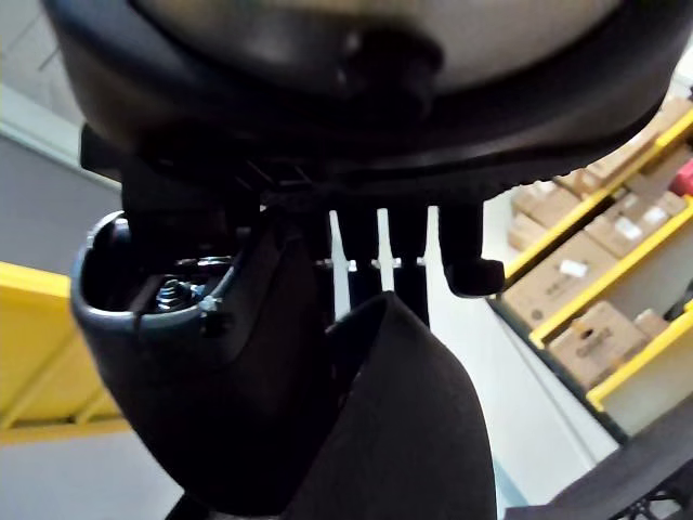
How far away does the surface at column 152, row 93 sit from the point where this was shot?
1.9 in

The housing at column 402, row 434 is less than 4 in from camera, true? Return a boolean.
true

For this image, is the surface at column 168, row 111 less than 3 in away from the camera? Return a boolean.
true

